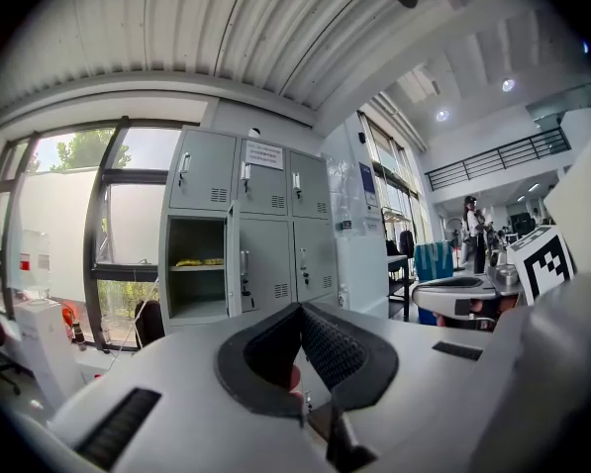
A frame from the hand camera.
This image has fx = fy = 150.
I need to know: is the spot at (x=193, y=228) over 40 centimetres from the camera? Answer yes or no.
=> Yes
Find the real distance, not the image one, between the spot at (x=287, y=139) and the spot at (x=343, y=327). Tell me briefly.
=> Looks like 175.7 centimetres.
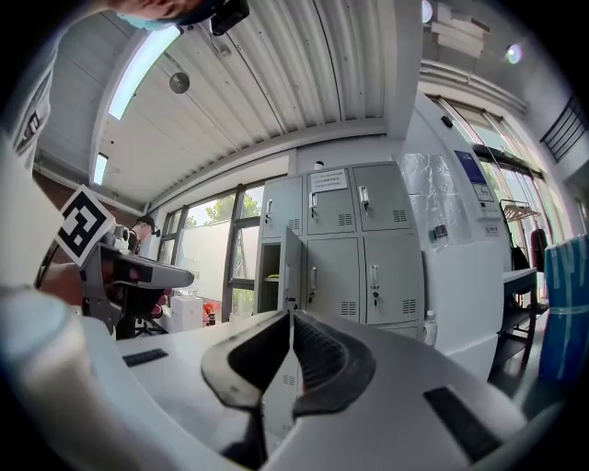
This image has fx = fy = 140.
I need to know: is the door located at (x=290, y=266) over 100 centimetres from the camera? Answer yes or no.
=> No
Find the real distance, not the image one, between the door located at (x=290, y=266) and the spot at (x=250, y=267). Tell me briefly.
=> Looks like 142.2 centimetres.
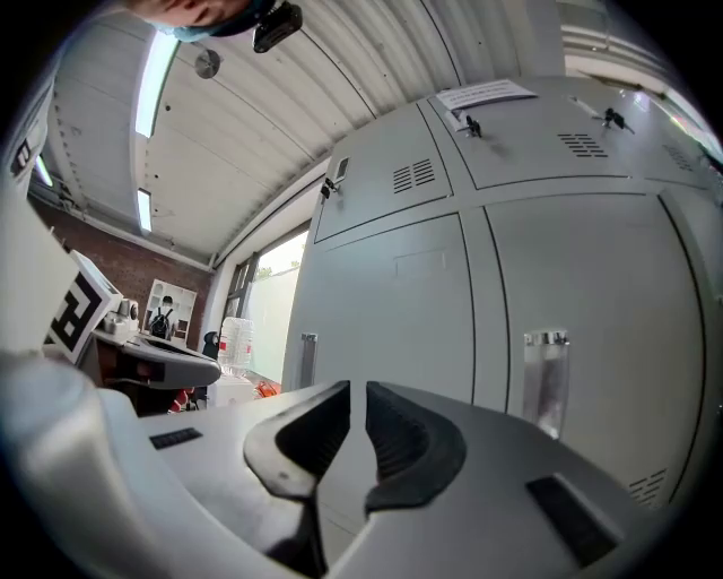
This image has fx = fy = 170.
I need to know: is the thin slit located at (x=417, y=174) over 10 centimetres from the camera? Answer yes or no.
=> Yes
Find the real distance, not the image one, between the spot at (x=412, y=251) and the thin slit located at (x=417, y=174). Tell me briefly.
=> Looks like 14.2 centimetres.
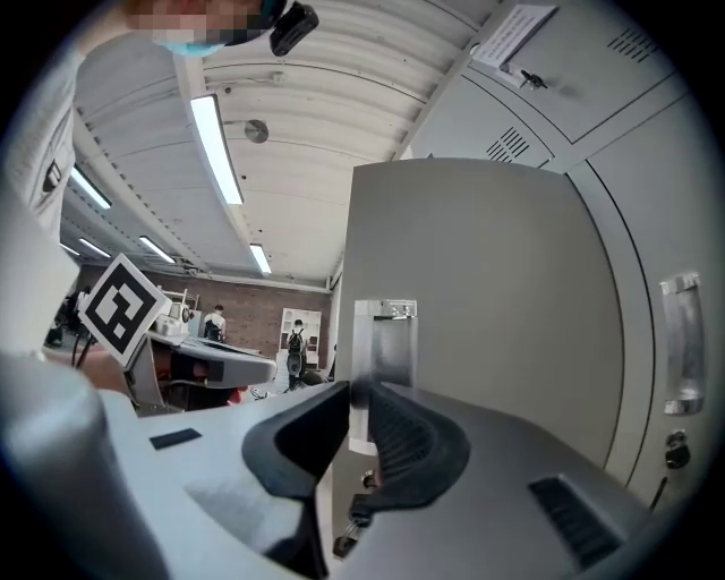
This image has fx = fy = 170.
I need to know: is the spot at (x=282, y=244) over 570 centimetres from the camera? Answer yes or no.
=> No
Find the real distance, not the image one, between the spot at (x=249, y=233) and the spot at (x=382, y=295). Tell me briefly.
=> Looks like 338.4 centimetres.
